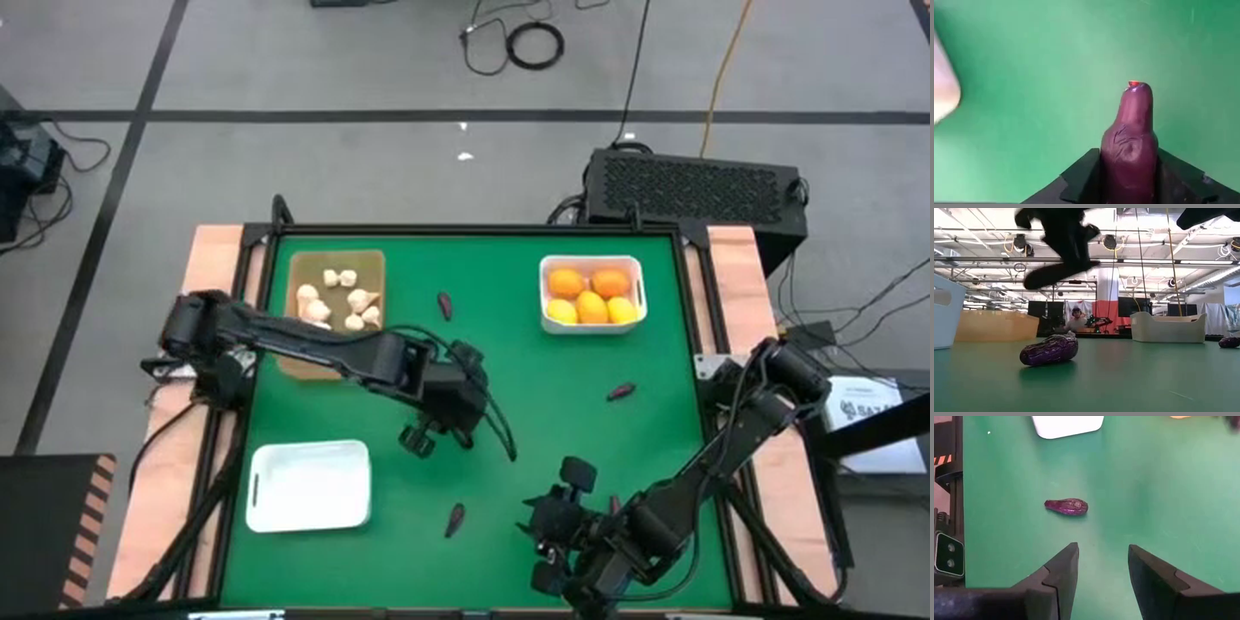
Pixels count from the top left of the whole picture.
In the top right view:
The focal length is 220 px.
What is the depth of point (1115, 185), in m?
0.091
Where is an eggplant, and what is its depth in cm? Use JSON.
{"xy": [1129, 155], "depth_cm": 8.9}
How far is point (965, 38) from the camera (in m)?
0.284
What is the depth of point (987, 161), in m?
0.285
